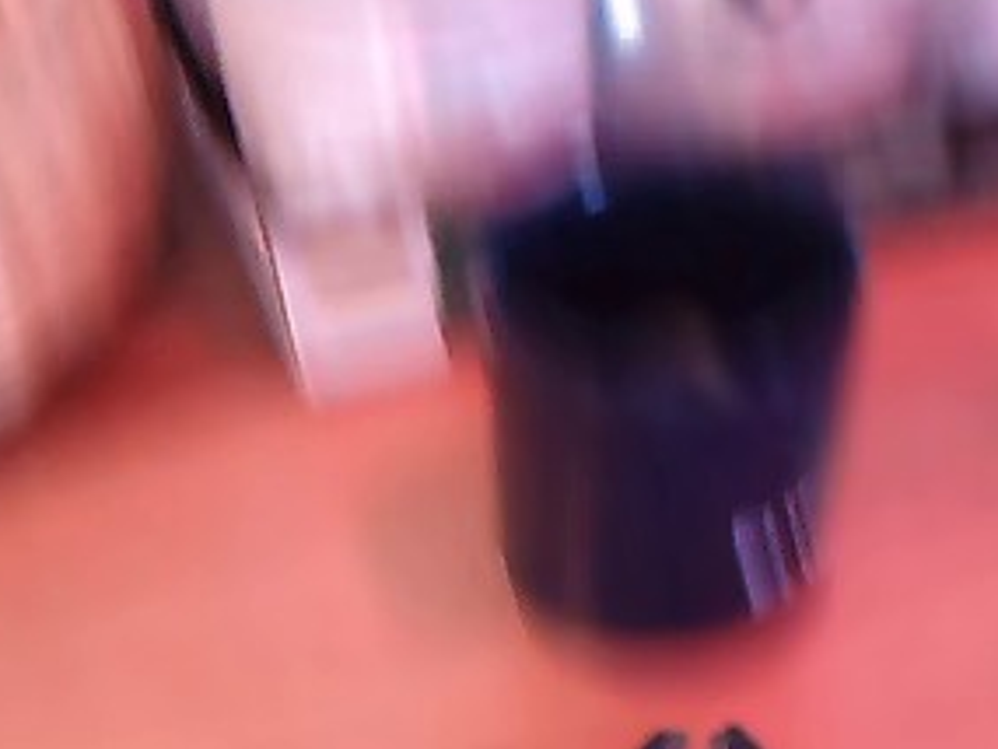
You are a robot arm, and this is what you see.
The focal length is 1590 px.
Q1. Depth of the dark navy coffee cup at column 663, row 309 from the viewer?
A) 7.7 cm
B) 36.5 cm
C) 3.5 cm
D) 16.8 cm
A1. B)

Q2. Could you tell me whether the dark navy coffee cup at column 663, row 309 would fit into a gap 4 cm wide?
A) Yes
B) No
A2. B)

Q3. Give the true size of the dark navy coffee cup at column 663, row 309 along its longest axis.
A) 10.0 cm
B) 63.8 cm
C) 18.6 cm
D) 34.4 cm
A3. A)

